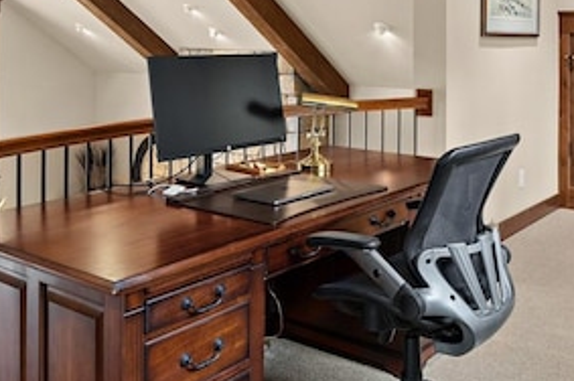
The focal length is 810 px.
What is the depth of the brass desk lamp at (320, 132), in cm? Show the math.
Edge pixels: (328, 95), (328, 177)
Real size: about 33.9 cm
Apparent size = 177 - 95 = 82 px
Distance from the camera = focal length * real size / apparent size = 810 * 33.9 / 82 = 334.9 cm
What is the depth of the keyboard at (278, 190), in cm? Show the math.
Edge pixels: (241, 200), (324, 178)
Real size: about 30.0 cm
Apparent size = sqrt((324 - 241)^2 + (200 - 178)^2) = 86 px
Distance from the camera = focal length * real size / apparent size = 810 * 30.0 / 86 = 282.6 cm
